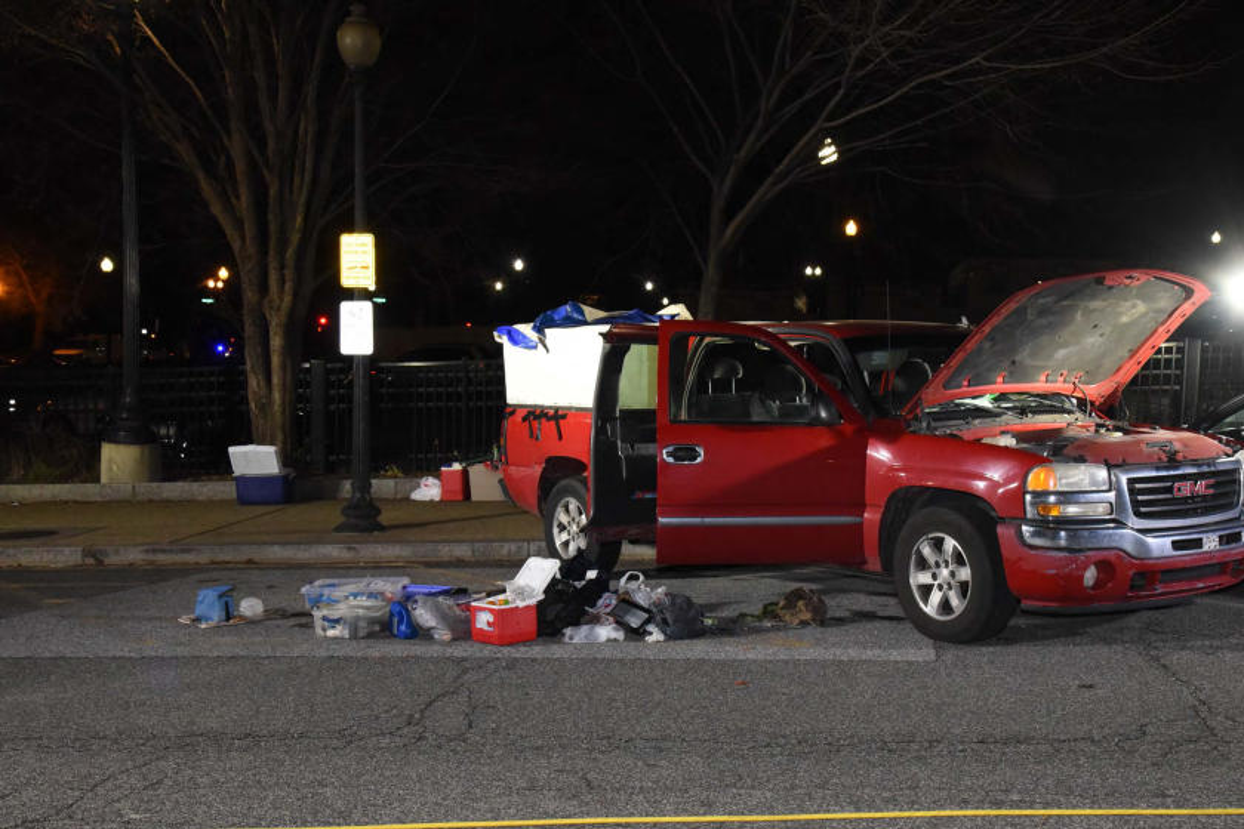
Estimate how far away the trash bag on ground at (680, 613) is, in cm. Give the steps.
Edges: (652, 621), (705, 621)
Real size ≈ 32.3 cm
Size in the image = 705 - 652 = 53 px
Focal length ≈ 1410 px
Distance = focal length × real size / size in the image = 1410 × 32.3 / 53 = 859.3 cm
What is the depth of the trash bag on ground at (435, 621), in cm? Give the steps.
Edges: (410, 613), (469, 613)
Real size ≈ 36.3 cm
Size in the image = 469 - 410 = 59 px
Distance = focal length × real size / size in the image = 1410 × 36.3 / 59 = 867.5 cm
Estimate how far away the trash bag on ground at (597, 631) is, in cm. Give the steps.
Edges: (562, 636), (625, 632)
Real size ≈ 38.2 cm
Size in the image = √((625 - 562)² + (636 - 632)²) = 63 px
Distance = focal length × real size / size in the image = 1410 × 38.2 / 63 = 855.0 cm
